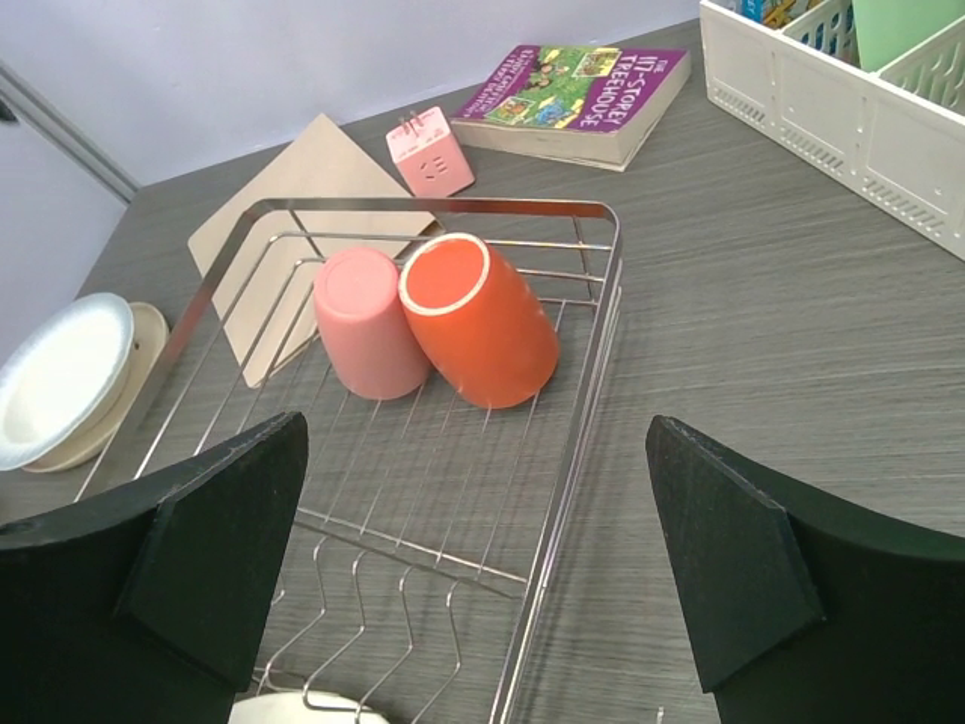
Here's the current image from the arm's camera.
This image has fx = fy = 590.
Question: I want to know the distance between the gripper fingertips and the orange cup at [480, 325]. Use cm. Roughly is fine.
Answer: About 19cm

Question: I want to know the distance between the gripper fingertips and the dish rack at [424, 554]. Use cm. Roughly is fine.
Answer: About 27cm

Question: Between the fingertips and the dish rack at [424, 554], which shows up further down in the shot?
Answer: The dish rack at [424, 554]

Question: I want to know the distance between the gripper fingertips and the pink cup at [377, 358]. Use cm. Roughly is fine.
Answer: About 25cm

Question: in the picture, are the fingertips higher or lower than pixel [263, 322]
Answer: Lower

